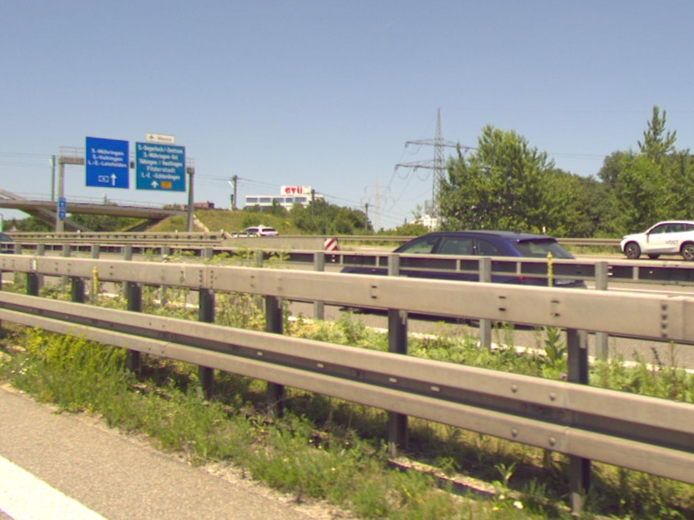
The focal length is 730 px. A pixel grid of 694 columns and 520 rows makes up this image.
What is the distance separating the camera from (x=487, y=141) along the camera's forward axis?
4762 centimetres

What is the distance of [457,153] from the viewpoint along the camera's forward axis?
4957 centimetres

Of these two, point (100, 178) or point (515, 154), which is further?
point (100, 178)

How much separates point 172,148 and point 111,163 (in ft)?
21.3

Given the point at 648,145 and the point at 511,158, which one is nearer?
the point at 511,158

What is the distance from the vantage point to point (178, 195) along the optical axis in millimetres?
77311

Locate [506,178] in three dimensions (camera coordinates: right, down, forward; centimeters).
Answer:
(1008, -500, 4476)

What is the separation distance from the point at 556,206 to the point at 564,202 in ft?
4.18

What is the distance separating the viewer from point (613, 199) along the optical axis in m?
38.9

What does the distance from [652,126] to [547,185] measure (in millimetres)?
35279

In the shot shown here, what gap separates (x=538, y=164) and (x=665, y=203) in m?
10.8

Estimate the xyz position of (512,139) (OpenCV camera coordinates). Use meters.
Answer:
(10.88, -7.73, 46.33)

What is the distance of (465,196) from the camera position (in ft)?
159

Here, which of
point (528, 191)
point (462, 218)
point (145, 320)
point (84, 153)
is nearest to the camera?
point (145, 320)

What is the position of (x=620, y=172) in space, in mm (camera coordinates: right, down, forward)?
(14852, -4601, 37548)

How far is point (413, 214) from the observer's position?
54092 mm

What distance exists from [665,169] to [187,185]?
53.7 meters

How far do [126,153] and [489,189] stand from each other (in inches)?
1653

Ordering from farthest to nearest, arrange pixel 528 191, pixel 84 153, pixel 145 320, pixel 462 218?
pixel 84 153, pixel 462 218, pixel 528 191, pixel 145 320

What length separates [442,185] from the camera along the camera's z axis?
50.8 metres

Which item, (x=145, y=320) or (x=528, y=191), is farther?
(x=528, y=191)

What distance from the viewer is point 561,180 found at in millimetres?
46280

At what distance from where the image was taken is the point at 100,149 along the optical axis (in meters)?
72.8
